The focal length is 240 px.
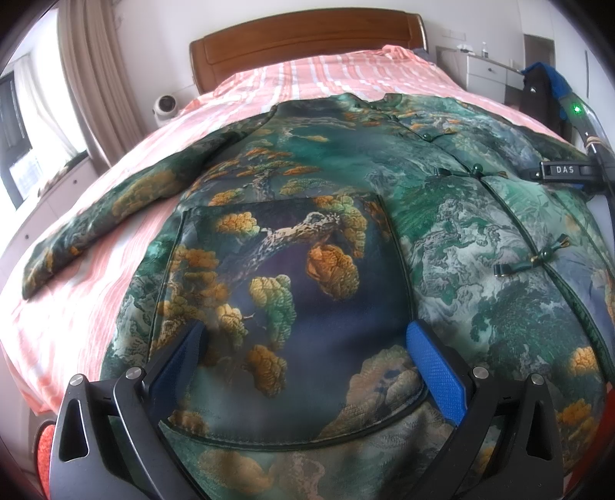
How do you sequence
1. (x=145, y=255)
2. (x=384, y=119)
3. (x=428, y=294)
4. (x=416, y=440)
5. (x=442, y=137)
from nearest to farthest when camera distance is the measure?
(x=416, y=440), (x=428, y=294), (x=145, y=255), (x=442, y=137), (x=384, y=119)

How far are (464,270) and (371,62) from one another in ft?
5.049

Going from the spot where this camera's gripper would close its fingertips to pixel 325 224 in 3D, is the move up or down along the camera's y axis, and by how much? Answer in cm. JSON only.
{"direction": "up", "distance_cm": 5.0}

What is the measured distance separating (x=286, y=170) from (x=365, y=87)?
75.8 cm

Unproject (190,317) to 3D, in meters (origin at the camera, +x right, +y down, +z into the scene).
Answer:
(-0.053, 0.030, 0.099)

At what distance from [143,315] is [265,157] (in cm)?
16.4

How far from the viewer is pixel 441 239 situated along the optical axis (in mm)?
109

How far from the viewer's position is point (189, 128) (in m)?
0.522

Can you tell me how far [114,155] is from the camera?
4.289 ft

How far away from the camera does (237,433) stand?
68 millimetres

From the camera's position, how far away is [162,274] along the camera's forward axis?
0.116m

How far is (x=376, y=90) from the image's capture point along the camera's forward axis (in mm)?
632

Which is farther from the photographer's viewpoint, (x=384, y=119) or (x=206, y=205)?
(x=384, y=119)

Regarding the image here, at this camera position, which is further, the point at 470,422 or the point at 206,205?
the point at 206,205

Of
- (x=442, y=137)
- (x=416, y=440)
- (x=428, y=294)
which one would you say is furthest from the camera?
(x=442, y=137)

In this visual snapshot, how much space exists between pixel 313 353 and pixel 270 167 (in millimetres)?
151

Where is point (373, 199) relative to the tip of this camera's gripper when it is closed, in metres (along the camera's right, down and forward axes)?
(0.042, -0.067, 0.006)

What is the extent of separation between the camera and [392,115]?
28.6 centimetres

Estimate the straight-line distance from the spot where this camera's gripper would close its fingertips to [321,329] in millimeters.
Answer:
40

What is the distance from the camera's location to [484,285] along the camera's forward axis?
0.087m

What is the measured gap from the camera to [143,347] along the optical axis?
8.8 cm

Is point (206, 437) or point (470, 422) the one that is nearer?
point (470, 422)

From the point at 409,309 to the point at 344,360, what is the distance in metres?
0.037

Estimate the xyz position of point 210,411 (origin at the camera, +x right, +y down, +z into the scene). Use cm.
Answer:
(-3.7, 6.3, 7.3)

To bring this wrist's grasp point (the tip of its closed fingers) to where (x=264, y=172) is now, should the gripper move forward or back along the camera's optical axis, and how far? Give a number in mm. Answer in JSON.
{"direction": "forward", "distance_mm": 50}

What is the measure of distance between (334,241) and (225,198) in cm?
8.4

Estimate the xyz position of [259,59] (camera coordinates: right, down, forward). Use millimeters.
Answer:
(-323, -1400, 1273)
